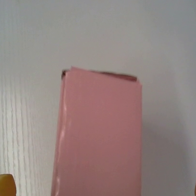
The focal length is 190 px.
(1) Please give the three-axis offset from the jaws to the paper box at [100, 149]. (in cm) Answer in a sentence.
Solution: I'd say 0.3 centimetres left, 2.1 centimetres up and 0.1 centimetres back.
